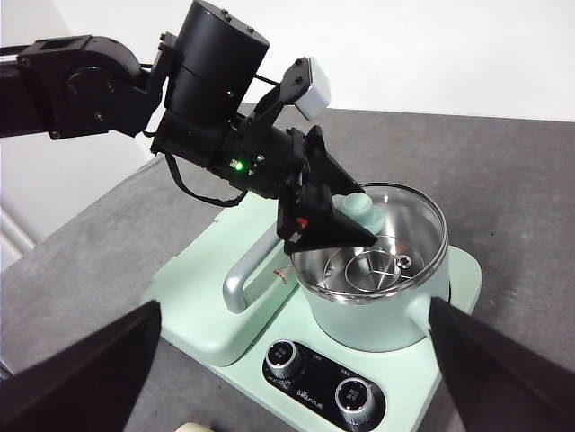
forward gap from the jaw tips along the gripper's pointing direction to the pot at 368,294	19.2cm
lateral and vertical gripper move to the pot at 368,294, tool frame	right by 6.2cm; down by 11.6cm
